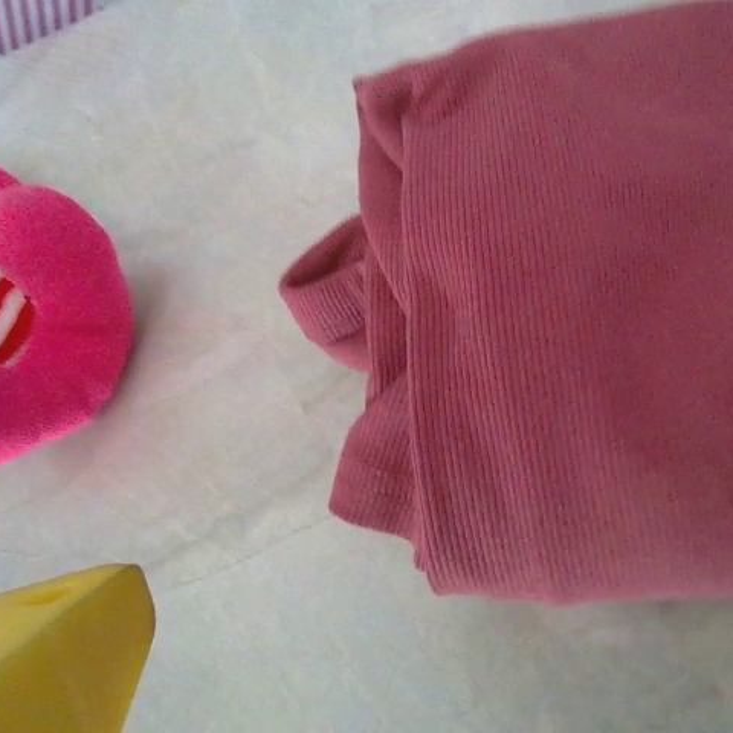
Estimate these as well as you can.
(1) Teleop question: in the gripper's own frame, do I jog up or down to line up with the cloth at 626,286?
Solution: Up
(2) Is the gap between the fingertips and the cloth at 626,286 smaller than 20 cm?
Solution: Yes
